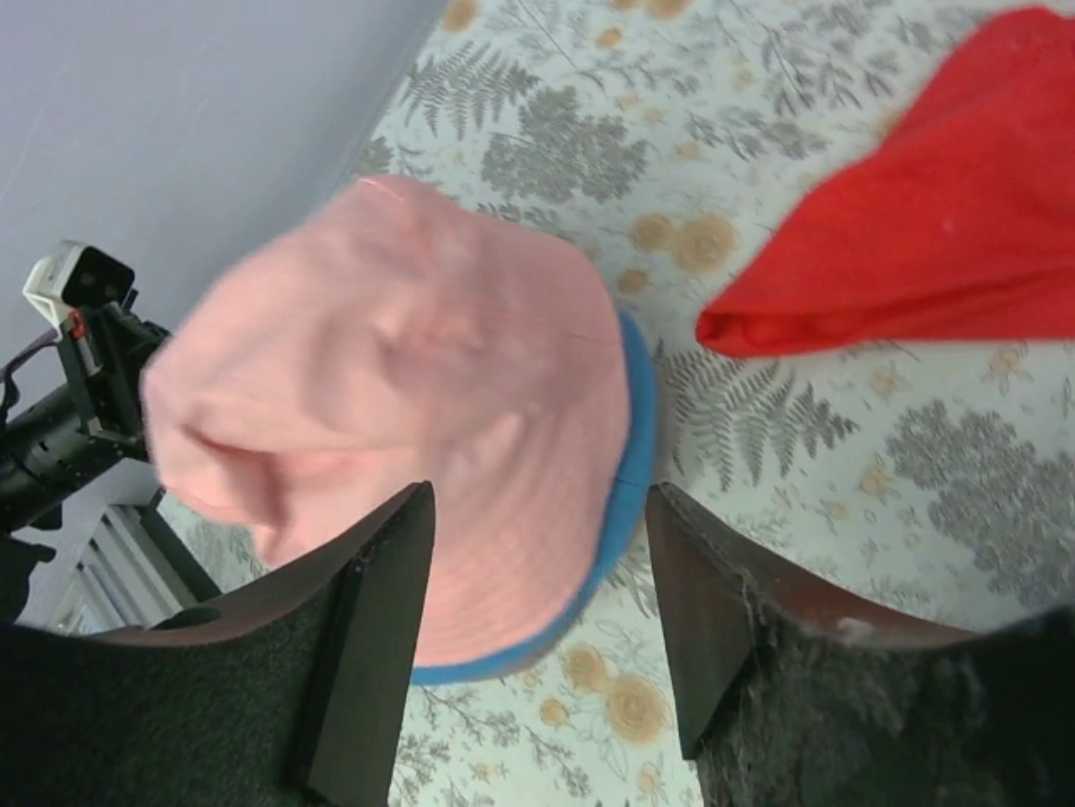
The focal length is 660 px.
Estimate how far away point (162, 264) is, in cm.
62.8
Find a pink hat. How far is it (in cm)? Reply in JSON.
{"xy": [412, 337], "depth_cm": 24.4}
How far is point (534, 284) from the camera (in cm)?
28.7
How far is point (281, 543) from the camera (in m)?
0.256
